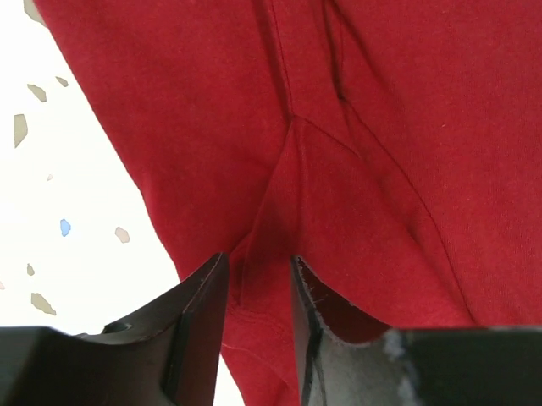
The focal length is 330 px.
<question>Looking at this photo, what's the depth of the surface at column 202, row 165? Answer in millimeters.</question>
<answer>about 160 millimeters</answer>
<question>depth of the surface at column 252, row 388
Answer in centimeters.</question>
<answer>about 20.5 centimeters</answer>
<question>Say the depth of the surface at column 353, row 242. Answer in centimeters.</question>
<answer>about 15.8 centimeters</answer>
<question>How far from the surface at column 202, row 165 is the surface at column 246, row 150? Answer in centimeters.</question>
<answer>about 2.3 centimeters</answer>
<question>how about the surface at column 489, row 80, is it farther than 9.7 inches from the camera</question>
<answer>no</answer>
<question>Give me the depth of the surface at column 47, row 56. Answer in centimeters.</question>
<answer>about 15.0 centimeters</answer>
